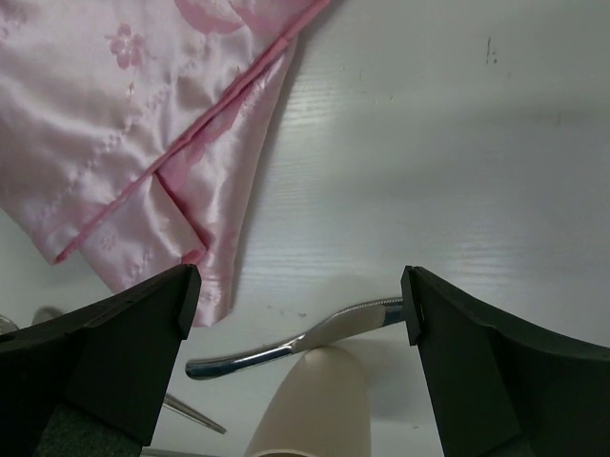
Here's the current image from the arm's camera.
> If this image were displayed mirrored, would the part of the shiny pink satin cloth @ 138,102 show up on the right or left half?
Right.
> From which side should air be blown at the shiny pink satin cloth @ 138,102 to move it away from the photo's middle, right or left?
Right.
